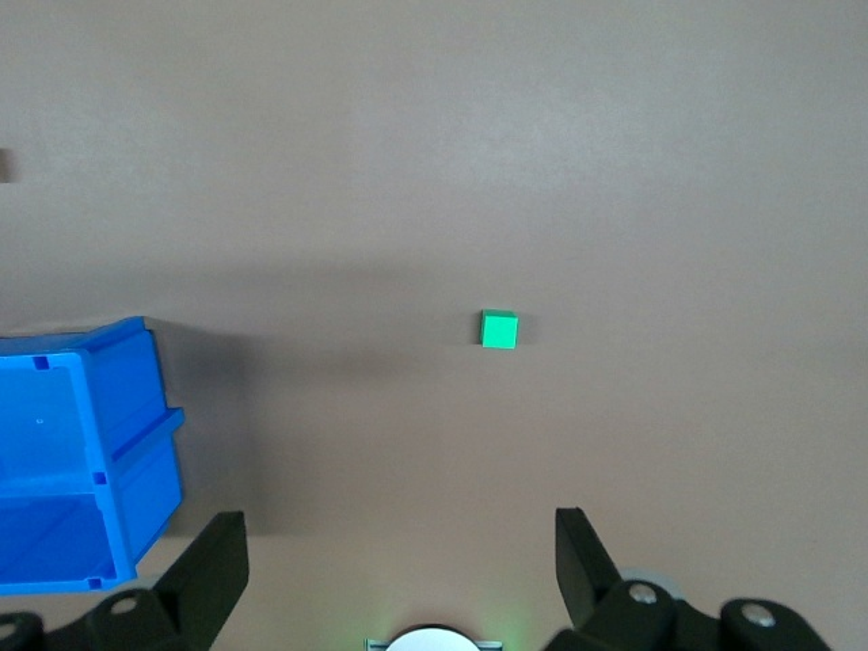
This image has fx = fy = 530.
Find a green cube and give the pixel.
x=501, y=330

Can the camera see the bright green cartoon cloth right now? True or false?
False.

